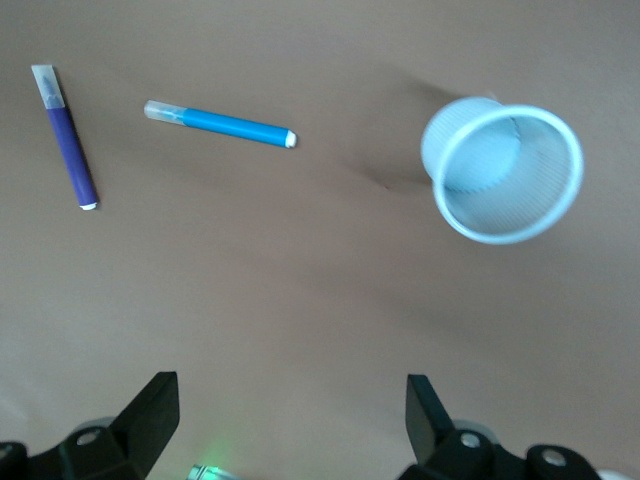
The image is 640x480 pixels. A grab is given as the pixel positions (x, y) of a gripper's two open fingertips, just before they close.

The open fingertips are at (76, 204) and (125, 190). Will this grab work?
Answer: No

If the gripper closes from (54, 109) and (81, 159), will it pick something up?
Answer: No

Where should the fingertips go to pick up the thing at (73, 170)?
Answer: [[54, 143], [87, 140]]

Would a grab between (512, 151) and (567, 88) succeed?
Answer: Yes

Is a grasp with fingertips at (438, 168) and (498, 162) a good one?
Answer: No

